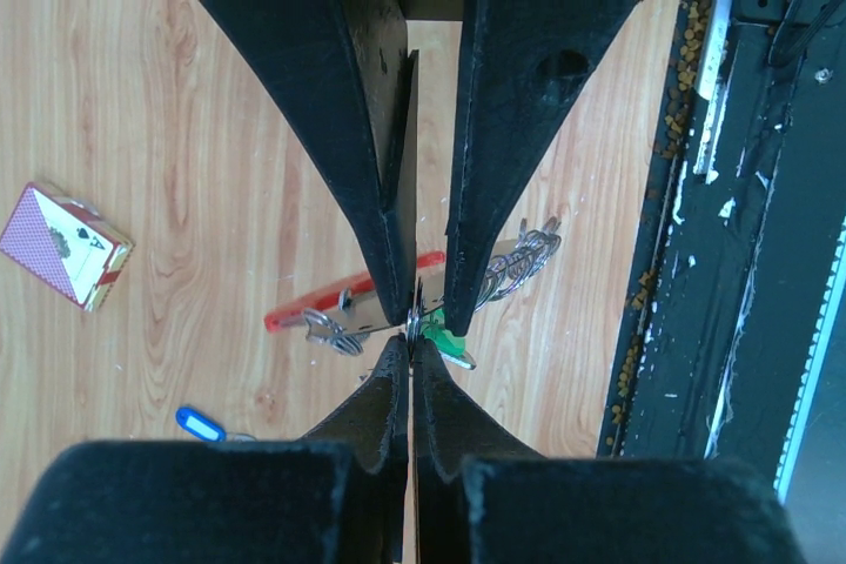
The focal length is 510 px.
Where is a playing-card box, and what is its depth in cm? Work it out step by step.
Location: (60, 240)
Endpoints: (15, 208), (115, 278)
Apparent size = √((115 − 15)² + (278 − 208)²) = 122 px
Actual size ≈ 9.5 cm
Distance = focal length × actual size / apparent size = 510 × 9.5 / 122 = 39.7 cm
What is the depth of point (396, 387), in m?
0.10
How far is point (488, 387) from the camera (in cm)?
40.8
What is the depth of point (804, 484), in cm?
39.0
